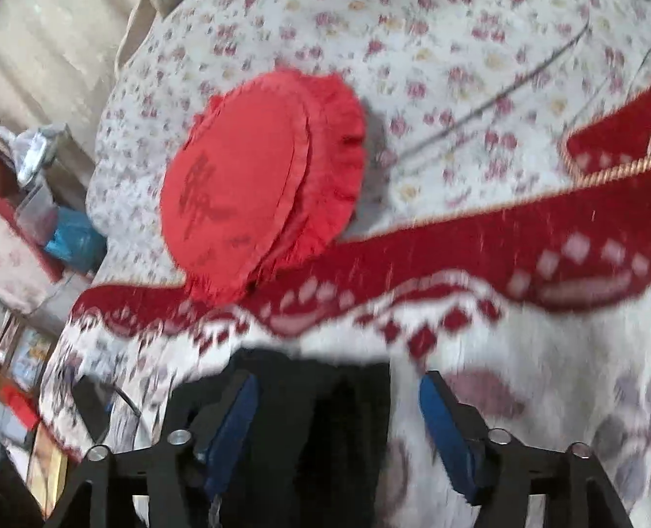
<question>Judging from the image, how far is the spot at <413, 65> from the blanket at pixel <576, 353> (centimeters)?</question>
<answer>Roughly 40.1cm.</answer>
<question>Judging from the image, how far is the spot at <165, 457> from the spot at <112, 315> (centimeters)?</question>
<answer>Roughly 69.6cm.</answer>
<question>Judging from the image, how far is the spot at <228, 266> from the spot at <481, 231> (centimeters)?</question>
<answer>Roughly 32.3cm.</answer>
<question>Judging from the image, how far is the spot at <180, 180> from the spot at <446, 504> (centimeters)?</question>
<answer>Roughly 52.6cm.</answer>
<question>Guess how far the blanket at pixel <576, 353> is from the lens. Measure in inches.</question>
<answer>Roughly 5.2in.</answer>
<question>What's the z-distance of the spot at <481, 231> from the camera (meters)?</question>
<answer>Roughly 0.251m.</answer>
